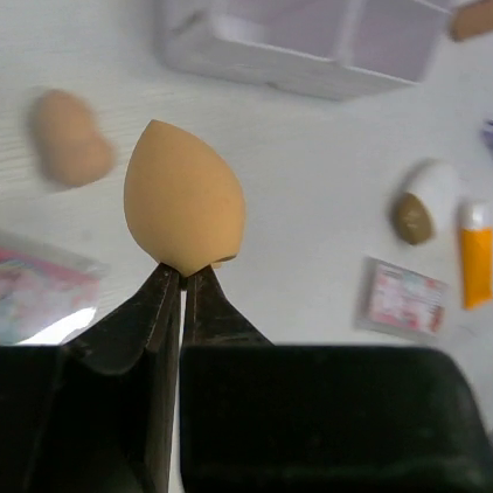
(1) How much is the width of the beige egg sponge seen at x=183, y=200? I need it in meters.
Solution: 0.040
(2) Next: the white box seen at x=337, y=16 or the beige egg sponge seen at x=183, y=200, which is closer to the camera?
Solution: beige egg sponge
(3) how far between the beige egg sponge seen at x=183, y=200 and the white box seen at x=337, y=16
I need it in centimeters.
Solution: 22.6
